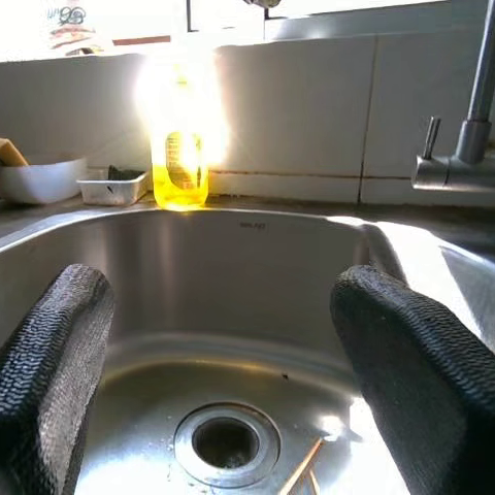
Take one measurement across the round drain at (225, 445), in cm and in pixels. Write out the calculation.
Physical span ≈ 10.5 cm
Endpoints: (174, 445), (278, 445)
Span in the image = 278 - 174 = 104 px
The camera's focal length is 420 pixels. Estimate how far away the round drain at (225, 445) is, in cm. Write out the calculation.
Distance from the camera = focal length × physical span / span in the image = 420 × 10.5 / 104 = 42.4 cm
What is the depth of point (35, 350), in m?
0.064
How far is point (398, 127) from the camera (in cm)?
45.3
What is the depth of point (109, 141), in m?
0.587
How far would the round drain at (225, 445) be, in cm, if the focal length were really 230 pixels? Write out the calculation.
Distance from the camera = focal length × physical span / span in the image = 230 × 10.5 / 104 = 23.2 cm
